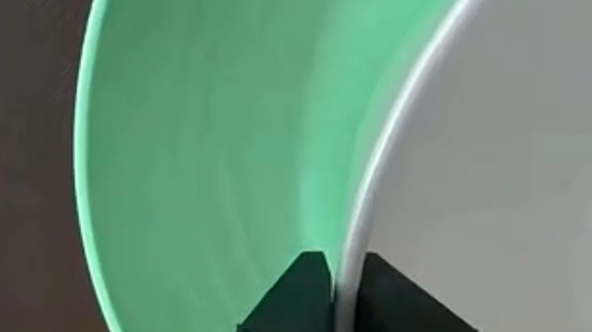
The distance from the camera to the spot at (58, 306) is 184 mm.
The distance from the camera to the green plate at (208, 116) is 157 mm.
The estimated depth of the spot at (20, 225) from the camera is 175 mm.
